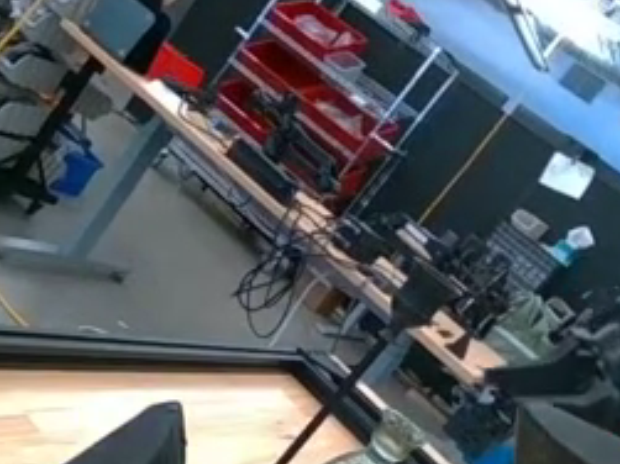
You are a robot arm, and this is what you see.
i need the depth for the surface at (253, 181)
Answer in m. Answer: approximately 2.382 m
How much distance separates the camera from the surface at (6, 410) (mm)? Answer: approximately 430 mm
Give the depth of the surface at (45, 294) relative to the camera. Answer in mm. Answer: approximately 2777 mm
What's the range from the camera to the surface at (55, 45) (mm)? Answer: approximately 2911 mm
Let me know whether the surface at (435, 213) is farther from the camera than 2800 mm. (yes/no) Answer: yes
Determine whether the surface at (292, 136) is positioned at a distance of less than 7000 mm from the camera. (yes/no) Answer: yes
